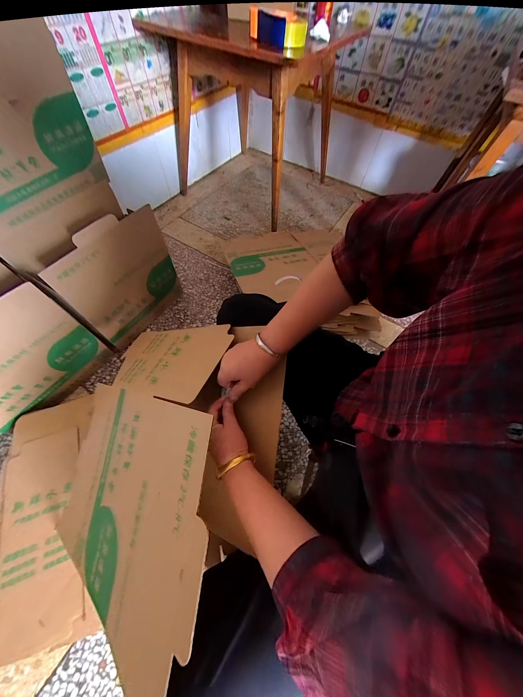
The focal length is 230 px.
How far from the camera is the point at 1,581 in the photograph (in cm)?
53.2

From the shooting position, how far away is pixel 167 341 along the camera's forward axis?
0.558 m

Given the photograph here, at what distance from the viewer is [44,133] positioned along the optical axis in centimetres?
58.6

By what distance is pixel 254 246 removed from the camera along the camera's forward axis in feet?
3.582

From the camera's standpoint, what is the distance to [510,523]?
0.146 metres

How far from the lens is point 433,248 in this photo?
0.241 m

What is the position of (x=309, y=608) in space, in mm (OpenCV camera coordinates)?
(42, 227, 200)

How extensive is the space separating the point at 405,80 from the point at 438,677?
174.4cm

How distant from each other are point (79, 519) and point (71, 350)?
0.507m

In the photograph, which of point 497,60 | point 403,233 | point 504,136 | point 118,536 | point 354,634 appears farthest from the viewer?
point 497,60

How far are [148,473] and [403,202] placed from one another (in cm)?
54.0

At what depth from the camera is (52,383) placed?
757 mm

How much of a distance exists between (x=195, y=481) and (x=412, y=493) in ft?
0.781

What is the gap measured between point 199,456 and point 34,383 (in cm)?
75.1

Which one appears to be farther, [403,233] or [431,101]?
[431,101]

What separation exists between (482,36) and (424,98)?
0.207 meters

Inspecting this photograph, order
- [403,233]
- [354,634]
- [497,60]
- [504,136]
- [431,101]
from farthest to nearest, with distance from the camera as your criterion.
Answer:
[431,101] > [497,60] > [504,136] > [403,233] > [354,634]

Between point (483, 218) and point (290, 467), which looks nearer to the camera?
point (483, 218)

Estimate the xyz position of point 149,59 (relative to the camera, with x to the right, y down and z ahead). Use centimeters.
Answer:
(-56.7, -146.0, 116.0)

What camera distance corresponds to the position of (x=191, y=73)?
46.85 inches

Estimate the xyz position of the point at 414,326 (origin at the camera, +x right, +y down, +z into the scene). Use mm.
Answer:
(162, -23, 243)

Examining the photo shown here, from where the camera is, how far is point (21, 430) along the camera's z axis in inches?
26.89

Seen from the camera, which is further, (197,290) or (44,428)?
(197,290)
